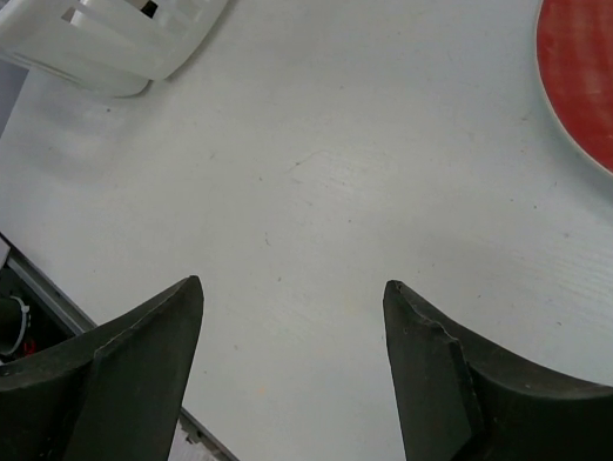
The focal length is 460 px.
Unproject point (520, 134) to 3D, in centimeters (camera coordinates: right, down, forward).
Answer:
(13.3, -5.9, 28.3)

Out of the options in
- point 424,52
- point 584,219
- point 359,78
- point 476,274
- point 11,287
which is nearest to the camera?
point 584,219

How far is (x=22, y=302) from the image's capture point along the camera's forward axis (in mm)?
531

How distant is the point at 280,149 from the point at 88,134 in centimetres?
30.2

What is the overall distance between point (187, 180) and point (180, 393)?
0.338 metres

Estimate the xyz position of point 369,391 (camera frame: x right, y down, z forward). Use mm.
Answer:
(41, 105, 299)

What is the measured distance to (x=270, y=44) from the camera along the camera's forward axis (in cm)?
42.2

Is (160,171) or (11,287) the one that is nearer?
(160,171)

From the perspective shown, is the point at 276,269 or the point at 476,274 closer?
the point at 476,274

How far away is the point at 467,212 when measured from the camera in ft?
0.953

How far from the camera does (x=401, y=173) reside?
1.058ft

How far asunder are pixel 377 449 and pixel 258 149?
252mm

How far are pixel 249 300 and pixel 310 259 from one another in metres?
0.064

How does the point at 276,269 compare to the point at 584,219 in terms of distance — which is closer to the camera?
the point at 584,219

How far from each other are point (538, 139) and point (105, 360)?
0.275m

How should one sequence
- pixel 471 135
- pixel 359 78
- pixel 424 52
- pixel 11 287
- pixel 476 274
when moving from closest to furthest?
pixel 476 274, pixel 471 135, pixel 424 52, pixel 359 78, pixel 11 287

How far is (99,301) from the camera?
477 mm

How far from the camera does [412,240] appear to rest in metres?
0.306

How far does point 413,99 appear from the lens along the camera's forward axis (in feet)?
1.081

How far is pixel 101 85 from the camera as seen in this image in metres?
0.480

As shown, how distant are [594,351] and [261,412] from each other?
0.736 ft

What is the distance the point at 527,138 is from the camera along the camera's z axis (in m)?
0.281

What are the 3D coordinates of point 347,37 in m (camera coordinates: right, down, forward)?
(0.033, -0.157, 0.375)
